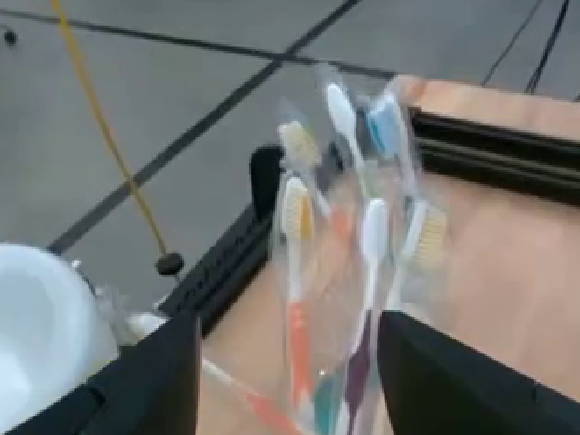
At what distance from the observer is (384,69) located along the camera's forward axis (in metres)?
2.586

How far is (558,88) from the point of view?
2.338 m

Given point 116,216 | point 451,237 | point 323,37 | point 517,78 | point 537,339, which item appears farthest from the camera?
point 323,37

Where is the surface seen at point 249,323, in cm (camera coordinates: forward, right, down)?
(43.5, -3.2, 8.2)

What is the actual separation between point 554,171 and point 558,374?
8.36 inches

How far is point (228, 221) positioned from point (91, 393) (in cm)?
177.9

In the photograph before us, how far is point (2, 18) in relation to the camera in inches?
139.66

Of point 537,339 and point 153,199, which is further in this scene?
point 153,199

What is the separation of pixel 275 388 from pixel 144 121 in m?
2.166

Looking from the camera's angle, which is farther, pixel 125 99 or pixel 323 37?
pixel 323 37

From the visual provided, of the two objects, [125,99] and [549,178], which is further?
[125,99]

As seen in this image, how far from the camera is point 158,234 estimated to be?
69.77 inches

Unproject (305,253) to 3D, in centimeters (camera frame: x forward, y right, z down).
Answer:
(28.9, 0.7, 1.8)

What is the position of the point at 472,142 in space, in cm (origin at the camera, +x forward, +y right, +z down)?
(57.5, 17.6, -7.2)

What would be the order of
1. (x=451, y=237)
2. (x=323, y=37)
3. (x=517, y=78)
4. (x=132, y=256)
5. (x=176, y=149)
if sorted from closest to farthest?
(x=451, y=237), (x=132, y=256), (x=176, y=149), (x=517, y=78), (x=323, y=37)

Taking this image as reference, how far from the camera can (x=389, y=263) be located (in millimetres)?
279

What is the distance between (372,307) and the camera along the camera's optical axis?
285 millimetres

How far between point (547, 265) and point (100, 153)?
2030mm

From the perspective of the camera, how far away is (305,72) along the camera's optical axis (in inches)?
102.91

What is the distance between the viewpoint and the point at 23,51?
3.091 m

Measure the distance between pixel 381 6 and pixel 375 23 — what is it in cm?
23.9

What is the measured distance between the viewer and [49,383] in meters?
0.150

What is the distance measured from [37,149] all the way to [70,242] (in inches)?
26.82
